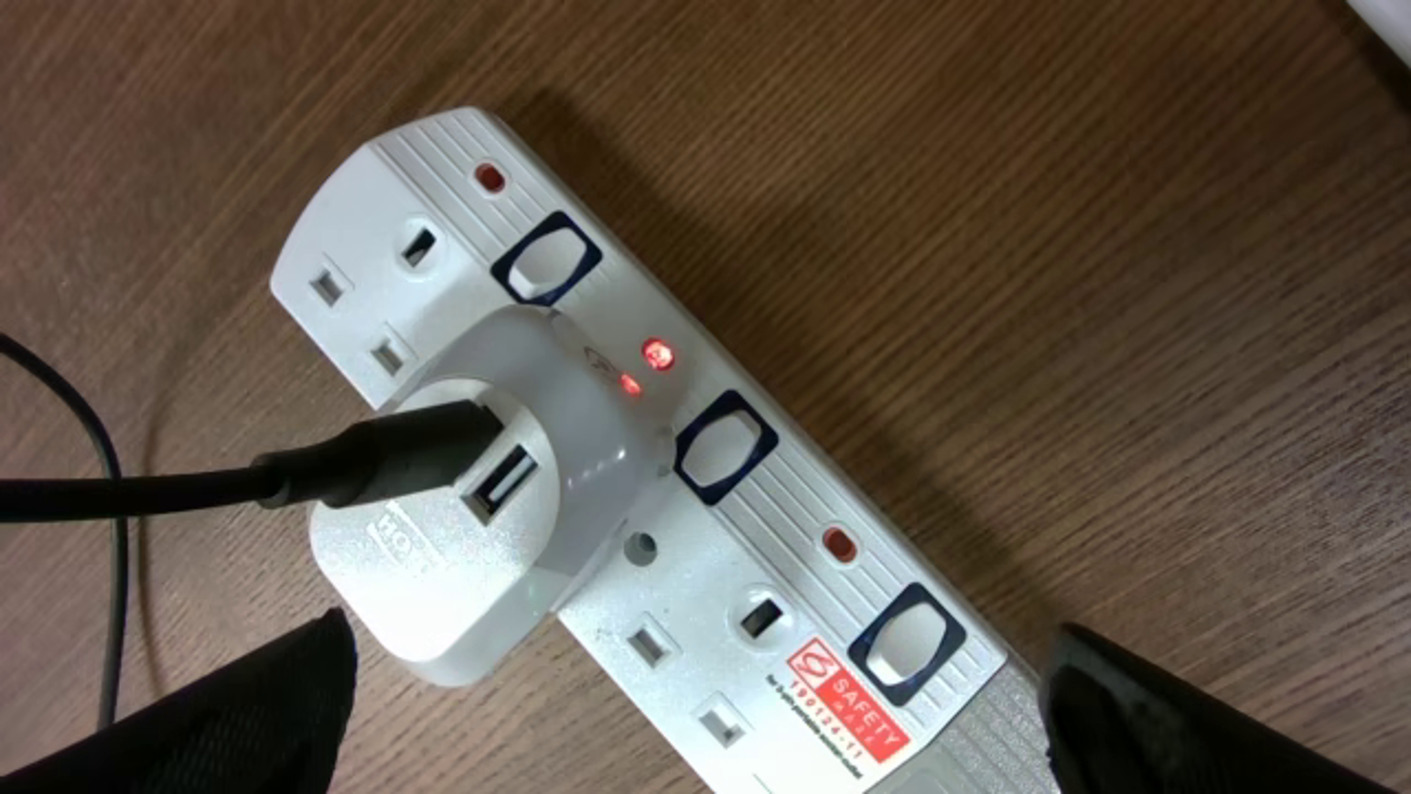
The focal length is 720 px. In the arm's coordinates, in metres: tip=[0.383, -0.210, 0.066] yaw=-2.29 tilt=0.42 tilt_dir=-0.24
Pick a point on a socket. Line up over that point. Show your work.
Socket: at (728, 508)
Spot straight below the gripper: (751, 552)
Error right in the picture ≈ -0.004 m
Error up in the picture ≈ 0.008 m
Picture right, in the arm's axes = (cos(yaw), sin(yaw)) = (cos(-2.29), sin(-2.29)) = (-0.659, -0.752)
Picture up, in the arm's axes = (-sin(yaw), cos(yaw)) = (0.752, -0.659)
Move = error right × picture right + error up × picture up = -0.004 × (-0.659, -0.752) + 0.008 × (0.752, -0.659) = (0.009, -0.002) m
Goal = tip + move = (0.383, -0.210) + (0.009, -0.002) = (0.392, -0.212) m
Distance to move = √(0.009² + (-0.002)²) = 0.009 m
Lined up before moving (within 0.02 m)? 0.009 < 0.02, so yes
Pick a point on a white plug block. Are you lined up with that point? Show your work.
White plug block: at (475, 541)
Spot straight below the gripper: (751, 552)
Error right in the picture ≈ -0.043 m
Error up in the picture ≈ 0.008 m
Picture right, in the arm's axes = (cos(yaw), sin(yaw)) = (cos(-2.29), sin(-2.29)) = (-0.659, -0.752)
Picture up, in the arm's axes = (-sin(yaw), cos(yaw)) = (0.752, -0.659)
Move = error right × picture right + error up × picture up = -0.043 × (-0.659, -0.752) + 0.008 × (0.752, -0.659) = (0.034, 0.027) m
Goal = tip + move = (0.383, -0.210) + (0.034, 0.027) = (0.417, -0.183) m
Distance to move = √(0.034² + 0.027²) = 0.043 m
Lined up (within 0.02 m)? 0.043 ≥ 0.02, so no
